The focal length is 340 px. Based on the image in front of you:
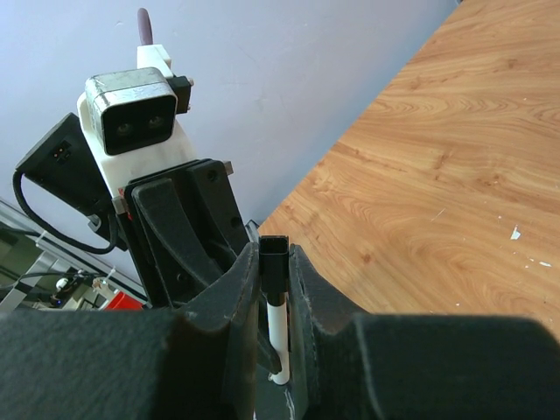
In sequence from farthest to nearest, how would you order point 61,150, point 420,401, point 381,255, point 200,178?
point 381,255, point 61,150, point 200,178, point 420,401

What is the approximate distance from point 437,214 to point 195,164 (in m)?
0.31

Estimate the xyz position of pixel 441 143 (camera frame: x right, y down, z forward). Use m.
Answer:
(0.235, -0.093, 0.486)

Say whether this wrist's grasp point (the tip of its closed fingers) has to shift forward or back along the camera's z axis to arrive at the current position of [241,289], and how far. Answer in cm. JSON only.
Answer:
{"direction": "back", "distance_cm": 5.4}

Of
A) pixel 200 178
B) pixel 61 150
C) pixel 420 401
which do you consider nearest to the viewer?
pixel 420 401

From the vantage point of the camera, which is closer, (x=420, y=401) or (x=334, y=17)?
(x=420, y=401)

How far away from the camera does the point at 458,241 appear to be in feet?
1.19

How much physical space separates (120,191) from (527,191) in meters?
0.37

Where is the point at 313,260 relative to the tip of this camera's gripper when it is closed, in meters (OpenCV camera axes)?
(0.063, 0.063, 0.386)

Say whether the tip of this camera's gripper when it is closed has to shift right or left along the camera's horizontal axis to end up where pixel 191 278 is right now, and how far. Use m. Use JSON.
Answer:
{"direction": "left", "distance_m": 0.047}

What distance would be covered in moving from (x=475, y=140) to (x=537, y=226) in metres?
0.17

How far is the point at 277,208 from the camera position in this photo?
763 mm

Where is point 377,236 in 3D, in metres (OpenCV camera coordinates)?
(0.135, 0.039, 0.460)

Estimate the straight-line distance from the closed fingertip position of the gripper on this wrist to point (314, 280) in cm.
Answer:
5.0

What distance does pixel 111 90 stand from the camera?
0.564ft

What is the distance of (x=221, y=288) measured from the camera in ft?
0.31

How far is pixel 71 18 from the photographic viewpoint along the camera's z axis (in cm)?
61.5

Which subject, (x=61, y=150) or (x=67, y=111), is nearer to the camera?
(x=61, y=150)

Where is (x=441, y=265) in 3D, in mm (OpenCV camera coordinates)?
(173, 61, 358)

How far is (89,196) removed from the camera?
0.815ft

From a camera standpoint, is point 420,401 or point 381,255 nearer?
point 420,401

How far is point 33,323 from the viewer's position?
1.31 inches

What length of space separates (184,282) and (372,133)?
544 millimetres

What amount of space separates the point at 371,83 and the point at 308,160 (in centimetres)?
23.2

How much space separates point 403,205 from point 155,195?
36.3 centimetres

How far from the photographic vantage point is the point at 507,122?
16.40 inches

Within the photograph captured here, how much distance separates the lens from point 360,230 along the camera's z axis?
19.60 inches
